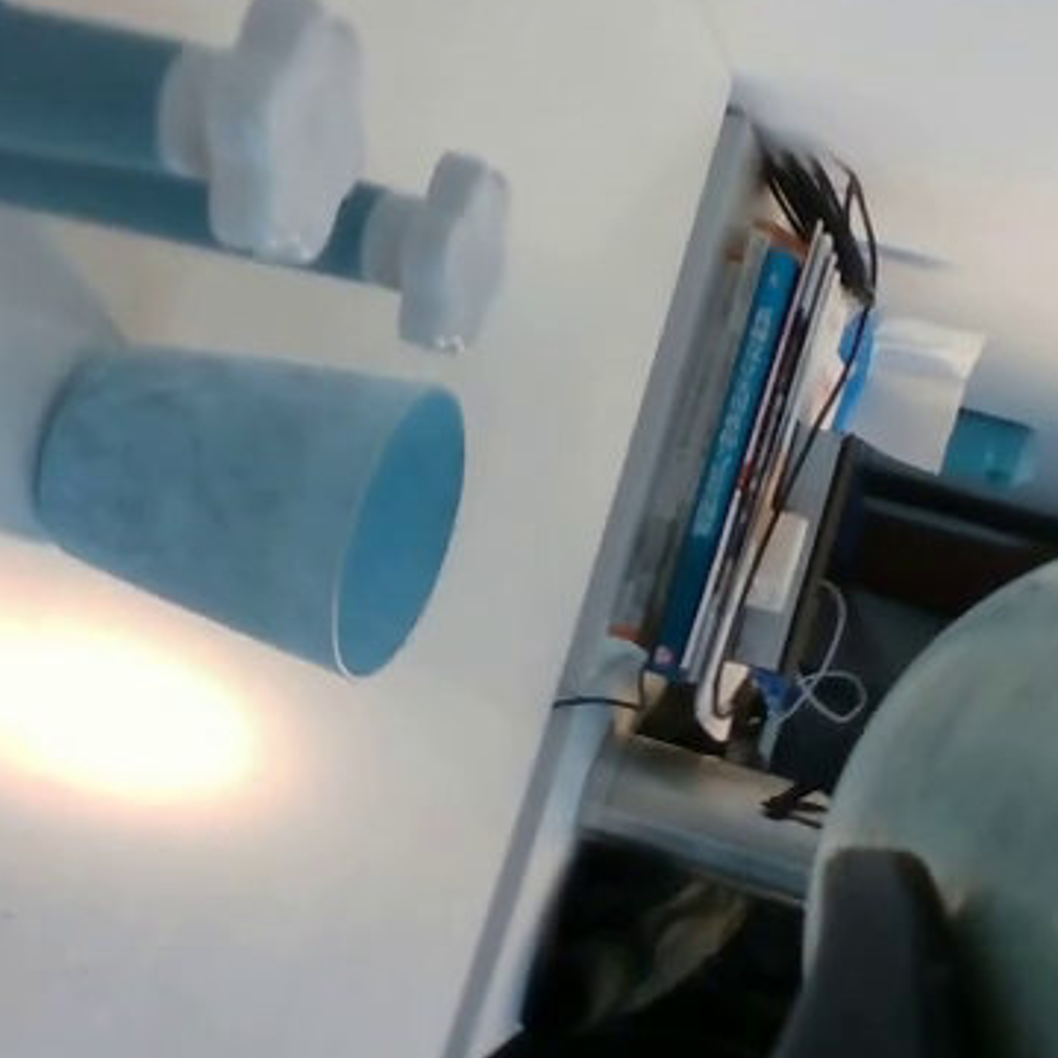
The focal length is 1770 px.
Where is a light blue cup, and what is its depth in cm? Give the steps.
Pixel: (271, 495)
Edges: (49, 424), (444, 548)
Apparent size = sqrt((444 - 49)^2 + (548 - 424)^2) = 414 px
Physical size ≈ 7.4 cm
Distance = focal length * physical size / apparent size = 1770 * 7.4 / 414 = 31.6 cm
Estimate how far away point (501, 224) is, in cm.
22.6
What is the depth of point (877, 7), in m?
0.524
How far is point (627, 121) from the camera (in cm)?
53.5
